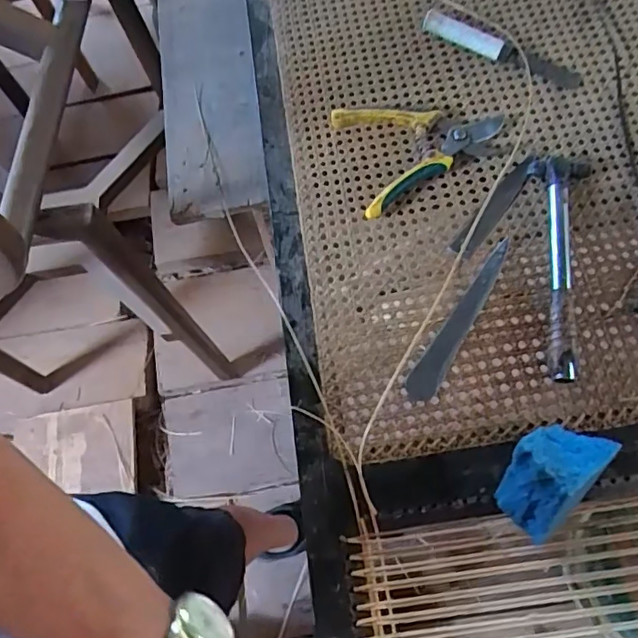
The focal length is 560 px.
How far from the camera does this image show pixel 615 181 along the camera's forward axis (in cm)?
57.6

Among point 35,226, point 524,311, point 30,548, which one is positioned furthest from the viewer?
point 35,226

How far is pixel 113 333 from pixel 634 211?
1.247 meters

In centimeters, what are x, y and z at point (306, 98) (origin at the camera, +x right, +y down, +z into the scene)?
(-1.5, -26.1, 65.9)

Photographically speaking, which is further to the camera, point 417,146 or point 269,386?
point 269,386

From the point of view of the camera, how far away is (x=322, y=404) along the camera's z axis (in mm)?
518

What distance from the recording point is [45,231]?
0.760 meters

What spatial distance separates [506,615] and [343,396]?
0.219 metres

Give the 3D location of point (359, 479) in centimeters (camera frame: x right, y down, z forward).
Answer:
(3.5, 14.1, 48.8)

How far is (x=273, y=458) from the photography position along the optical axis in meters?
1.267

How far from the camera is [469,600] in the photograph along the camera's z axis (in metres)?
0.439

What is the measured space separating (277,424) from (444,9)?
0.907 m

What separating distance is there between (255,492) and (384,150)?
880mm

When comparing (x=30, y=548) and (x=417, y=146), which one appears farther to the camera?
(x=417, y=146)

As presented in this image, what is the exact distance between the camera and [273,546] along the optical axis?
1040 millimetres

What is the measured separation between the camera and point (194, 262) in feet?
5.099

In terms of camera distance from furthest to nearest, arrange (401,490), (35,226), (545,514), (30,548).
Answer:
(35,226), (401,490), (545,514), (30,548)

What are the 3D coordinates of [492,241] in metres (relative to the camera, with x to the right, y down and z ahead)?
(0.176, -0.078, 0.564)

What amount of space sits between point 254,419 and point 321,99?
0.824 m

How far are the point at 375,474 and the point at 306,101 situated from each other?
1.410 ft

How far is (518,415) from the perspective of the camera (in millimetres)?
501

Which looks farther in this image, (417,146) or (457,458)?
(417,146)

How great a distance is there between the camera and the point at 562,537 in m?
0.456
